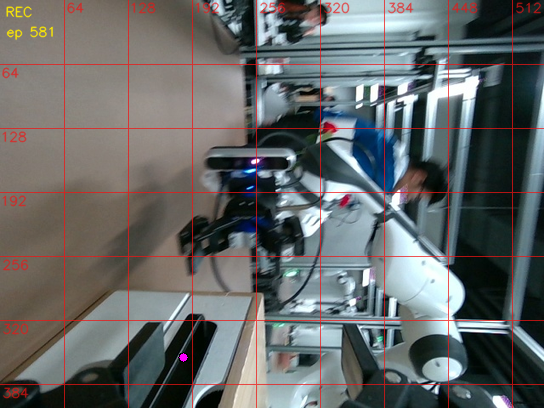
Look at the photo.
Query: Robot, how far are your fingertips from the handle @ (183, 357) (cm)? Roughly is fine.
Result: 14 cm
